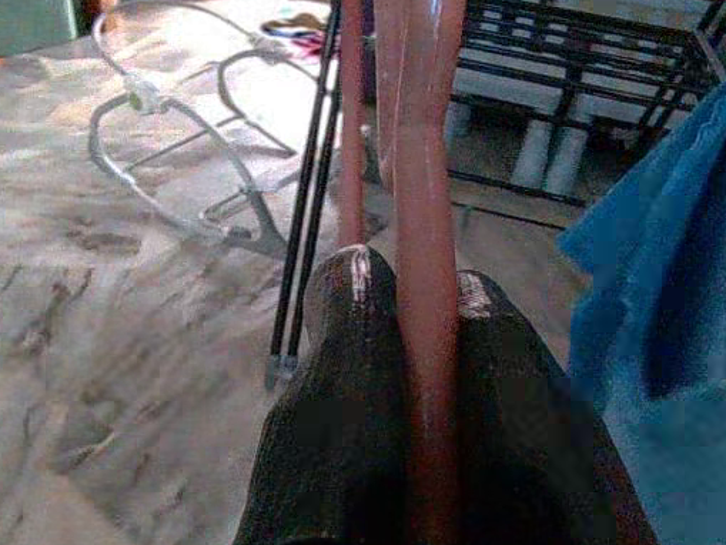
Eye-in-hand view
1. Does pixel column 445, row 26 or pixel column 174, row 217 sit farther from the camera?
pixel column 174, row 217
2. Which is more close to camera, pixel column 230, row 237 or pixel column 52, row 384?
pixel column 52, row 384
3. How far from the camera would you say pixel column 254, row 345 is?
1.013 m
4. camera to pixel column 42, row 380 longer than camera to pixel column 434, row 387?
yes
